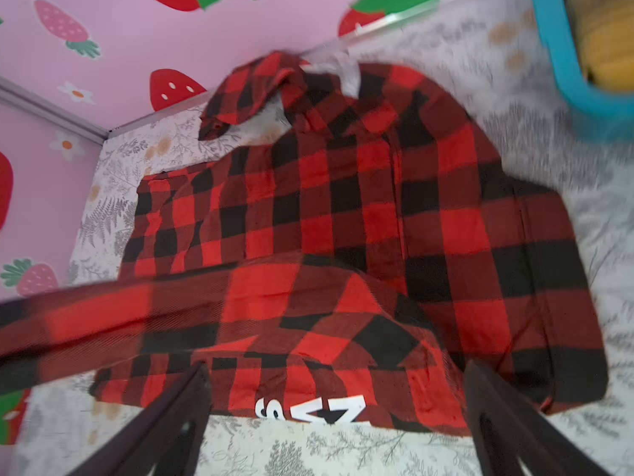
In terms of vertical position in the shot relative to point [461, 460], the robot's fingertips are further up.
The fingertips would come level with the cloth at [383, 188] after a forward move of 242 millimeters.
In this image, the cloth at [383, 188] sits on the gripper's right.
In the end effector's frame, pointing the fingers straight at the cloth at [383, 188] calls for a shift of 56 millimeters right and 35 millimeters down.
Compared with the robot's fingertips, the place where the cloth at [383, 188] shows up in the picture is higher.
